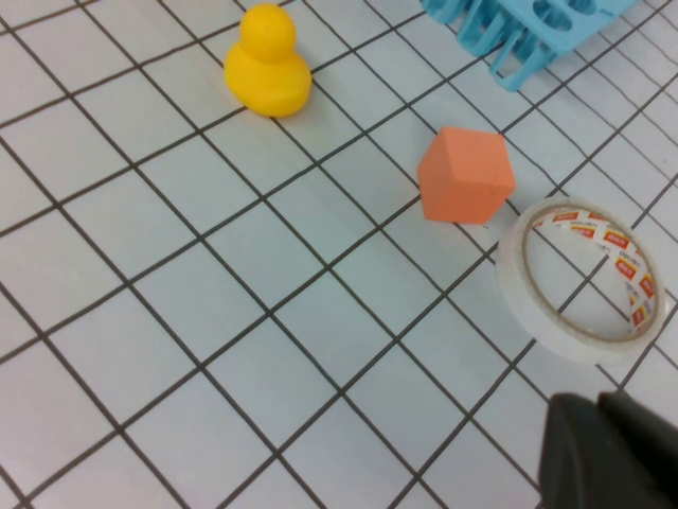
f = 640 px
**Question:** Across, is the orange cube at (x=466, y=175) bigger than 10 centimetres? Return a boolean.
**Answer:** False

**Question:** Need depth of the yellow duck at (x=267, y=64) from the camera. Report lengths in cm.
**Answer:** 33.4 centimetres

